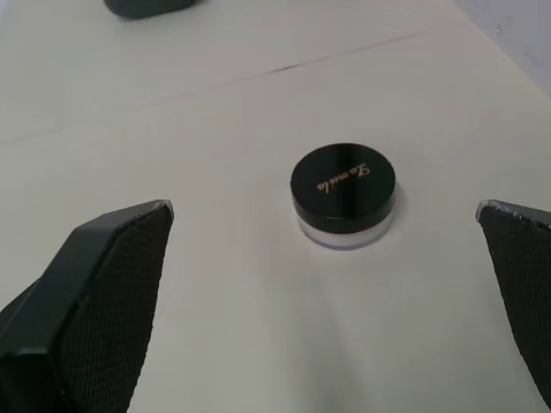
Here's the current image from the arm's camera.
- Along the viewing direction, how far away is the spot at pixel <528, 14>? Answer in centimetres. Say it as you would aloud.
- Twenty-nine centimetres.
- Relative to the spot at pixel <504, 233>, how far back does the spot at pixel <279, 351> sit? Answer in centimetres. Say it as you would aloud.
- Eleven centimetres.
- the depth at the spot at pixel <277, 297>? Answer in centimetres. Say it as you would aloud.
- Twenty-two centimetres.
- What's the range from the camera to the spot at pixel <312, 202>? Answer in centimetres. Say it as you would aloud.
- Twenty-two centimetres.
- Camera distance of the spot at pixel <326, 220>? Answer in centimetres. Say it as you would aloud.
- Twenty-two centimetres.
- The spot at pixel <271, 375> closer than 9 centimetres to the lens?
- No.
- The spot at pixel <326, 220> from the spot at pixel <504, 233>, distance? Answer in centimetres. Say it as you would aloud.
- Thirteen centimetres.
